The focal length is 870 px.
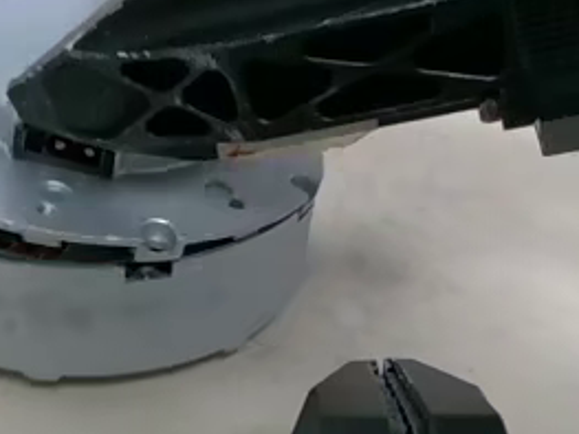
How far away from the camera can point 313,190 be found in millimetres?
158

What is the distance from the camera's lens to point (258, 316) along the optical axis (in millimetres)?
164

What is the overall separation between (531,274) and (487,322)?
2.2 cm

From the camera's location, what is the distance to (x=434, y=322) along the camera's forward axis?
180 mm

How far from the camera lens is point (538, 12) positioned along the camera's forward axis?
0.369 ft

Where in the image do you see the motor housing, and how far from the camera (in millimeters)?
(56,280), 138 millimeters

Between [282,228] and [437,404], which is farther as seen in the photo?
[282,228]

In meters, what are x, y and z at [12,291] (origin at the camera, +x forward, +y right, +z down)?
(0.140, -0.045, 0.012)

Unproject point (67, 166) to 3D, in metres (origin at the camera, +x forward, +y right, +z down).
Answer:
(0.142, -0.036, -0.008)

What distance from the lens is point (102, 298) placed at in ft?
0.465

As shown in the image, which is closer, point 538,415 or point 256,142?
point 256,142

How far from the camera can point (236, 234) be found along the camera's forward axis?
144mm

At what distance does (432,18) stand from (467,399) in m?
0.054

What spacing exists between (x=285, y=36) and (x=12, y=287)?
6.1 centimetres

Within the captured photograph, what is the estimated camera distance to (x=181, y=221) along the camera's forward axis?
0.461ft

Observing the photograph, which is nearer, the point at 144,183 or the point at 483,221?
the point at 144,183

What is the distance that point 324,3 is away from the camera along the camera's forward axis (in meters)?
0.112

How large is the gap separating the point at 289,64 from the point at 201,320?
0.055m
